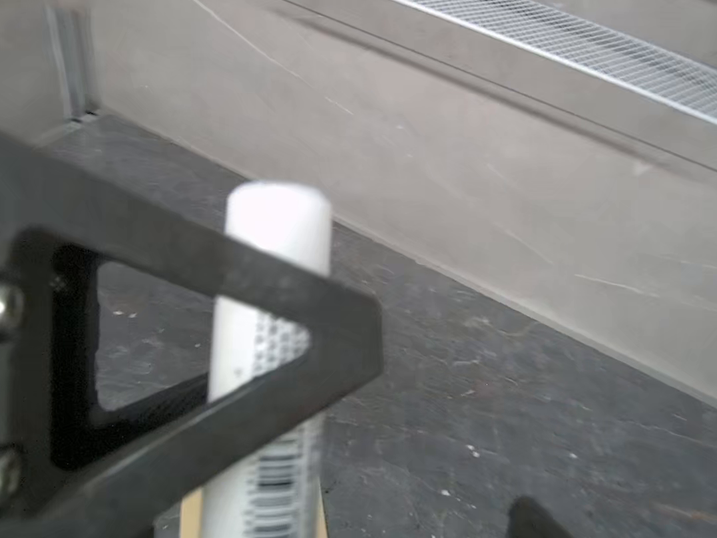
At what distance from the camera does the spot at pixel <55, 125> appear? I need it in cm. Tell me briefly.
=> Roughly 67.1 cm from the viewpoint.
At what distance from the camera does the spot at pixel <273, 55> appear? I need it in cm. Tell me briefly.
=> Roughly 55.6 cm from the viewpoint.
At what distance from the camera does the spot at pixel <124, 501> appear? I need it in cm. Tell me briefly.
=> Roughly 6.4 cm from the viewpoint.
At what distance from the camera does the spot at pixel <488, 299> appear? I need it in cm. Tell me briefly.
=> Roughly 58.7 cm from the viewpoint.
